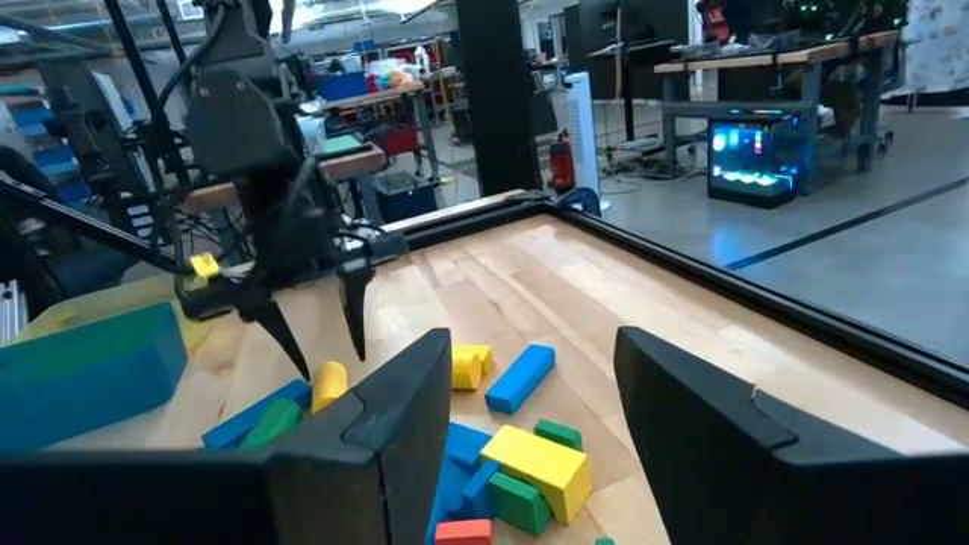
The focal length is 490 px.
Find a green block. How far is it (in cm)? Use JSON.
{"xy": [556, 432], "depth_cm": 31.2}
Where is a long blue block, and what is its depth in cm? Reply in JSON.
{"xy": [223, 438], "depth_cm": 39.0}
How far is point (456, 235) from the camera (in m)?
0.81
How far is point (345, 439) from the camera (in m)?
0.06
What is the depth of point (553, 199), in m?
0.84
